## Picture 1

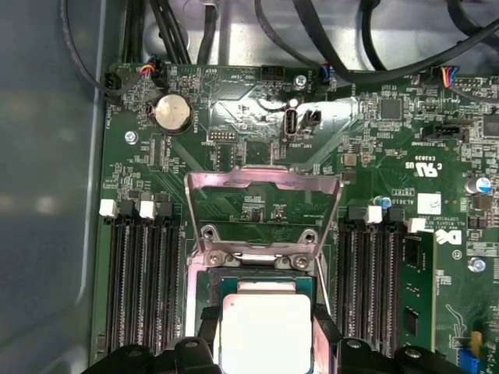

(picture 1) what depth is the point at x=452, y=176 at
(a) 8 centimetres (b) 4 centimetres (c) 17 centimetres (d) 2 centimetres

(c) 17 centimetres

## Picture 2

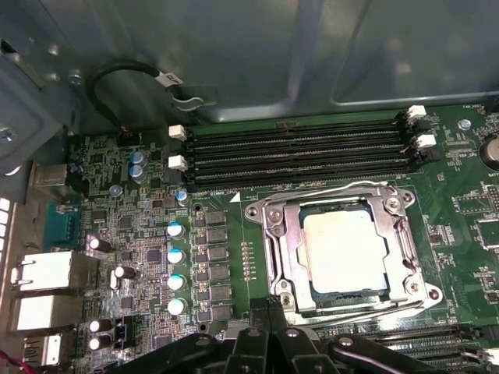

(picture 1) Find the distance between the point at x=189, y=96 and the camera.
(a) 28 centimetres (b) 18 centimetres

(b) 18 centimetres

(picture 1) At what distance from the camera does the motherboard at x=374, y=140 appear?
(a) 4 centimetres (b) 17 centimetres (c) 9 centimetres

(b) 17 centimetres

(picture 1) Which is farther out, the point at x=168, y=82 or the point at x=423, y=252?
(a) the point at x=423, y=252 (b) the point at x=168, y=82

(b) the point at x=168, y=82

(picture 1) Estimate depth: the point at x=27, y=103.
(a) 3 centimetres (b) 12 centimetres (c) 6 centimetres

(b) 12 centimetres

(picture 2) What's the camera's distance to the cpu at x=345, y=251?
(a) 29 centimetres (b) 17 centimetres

(b) 17 centimetres

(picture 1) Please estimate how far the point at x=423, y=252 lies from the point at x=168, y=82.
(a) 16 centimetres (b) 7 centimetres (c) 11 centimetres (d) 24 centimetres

(a) 16 centimetres

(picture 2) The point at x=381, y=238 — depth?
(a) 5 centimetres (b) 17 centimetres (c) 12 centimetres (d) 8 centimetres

(b) 17 centimetres

